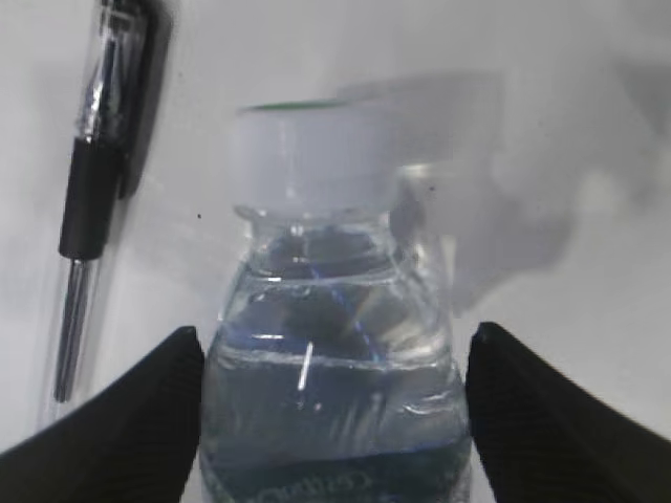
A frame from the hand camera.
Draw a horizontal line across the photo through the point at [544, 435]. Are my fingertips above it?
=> Yes.
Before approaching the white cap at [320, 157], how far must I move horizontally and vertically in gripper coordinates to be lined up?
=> Move 0.1 inches left and 1.4 inches up.
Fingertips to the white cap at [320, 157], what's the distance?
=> Close to 1.8 inches.
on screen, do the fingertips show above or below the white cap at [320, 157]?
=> In the image, the fingertips are below the white cap at [320, 157].
